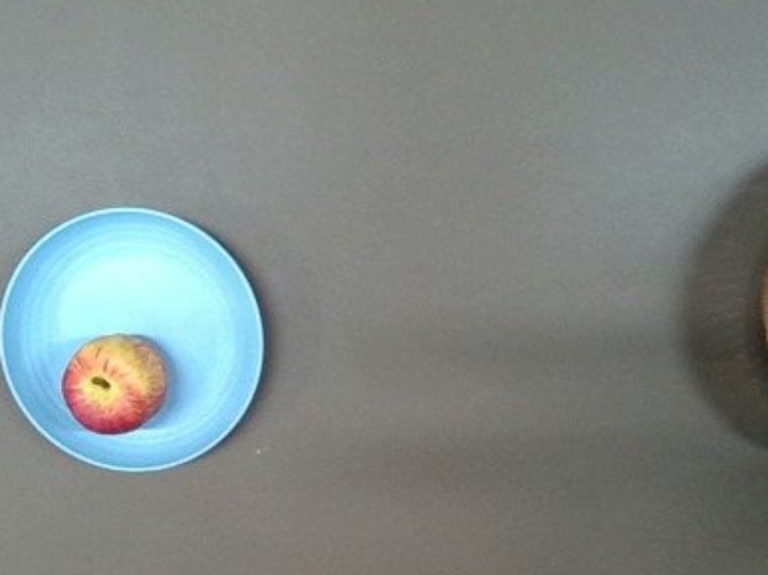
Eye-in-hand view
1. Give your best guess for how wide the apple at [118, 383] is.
0.074 m
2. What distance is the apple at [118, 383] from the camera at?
0.540 m
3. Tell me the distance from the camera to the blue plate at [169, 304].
0.587 m
